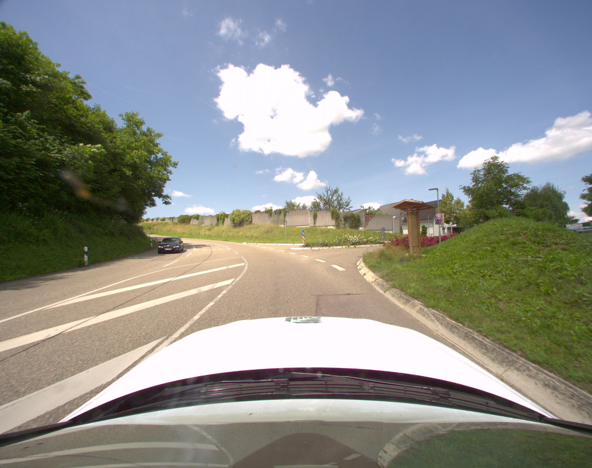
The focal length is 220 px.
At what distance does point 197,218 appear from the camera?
261ft

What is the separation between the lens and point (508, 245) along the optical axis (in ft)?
20.4

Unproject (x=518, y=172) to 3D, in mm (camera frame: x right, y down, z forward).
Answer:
(19665, -5364, 19938)

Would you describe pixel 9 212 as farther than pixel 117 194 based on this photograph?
No

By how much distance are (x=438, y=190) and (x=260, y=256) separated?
14704 millimetres

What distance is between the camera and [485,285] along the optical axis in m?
4.57

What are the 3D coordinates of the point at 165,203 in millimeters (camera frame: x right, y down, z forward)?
(-16601, -3558, 27297)

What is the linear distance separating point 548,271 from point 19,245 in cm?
1915

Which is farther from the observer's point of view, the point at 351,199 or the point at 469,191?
the point at 351,199

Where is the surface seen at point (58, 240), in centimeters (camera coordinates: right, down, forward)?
(-1409, 43, 1290)

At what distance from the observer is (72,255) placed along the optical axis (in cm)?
1273

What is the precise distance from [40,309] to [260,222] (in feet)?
147

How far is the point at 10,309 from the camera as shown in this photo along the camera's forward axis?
5.08 metres

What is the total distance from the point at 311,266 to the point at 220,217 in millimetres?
62084

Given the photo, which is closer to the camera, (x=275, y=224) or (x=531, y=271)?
(x=531, y=271)

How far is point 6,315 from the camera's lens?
4.68 metres

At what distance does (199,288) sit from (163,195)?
81.1 ft

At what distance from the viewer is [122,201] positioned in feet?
77.1

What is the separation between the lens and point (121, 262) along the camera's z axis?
1405 centimetres

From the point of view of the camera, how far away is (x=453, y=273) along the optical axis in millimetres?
5741

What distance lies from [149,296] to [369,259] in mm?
8469

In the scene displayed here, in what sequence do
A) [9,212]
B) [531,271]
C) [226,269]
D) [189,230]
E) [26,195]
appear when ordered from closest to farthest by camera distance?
[531,271], [226,269], [9,212], [26,195], [189,230]

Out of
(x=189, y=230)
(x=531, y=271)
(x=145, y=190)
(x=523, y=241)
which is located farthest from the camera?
(x=189, y=230)
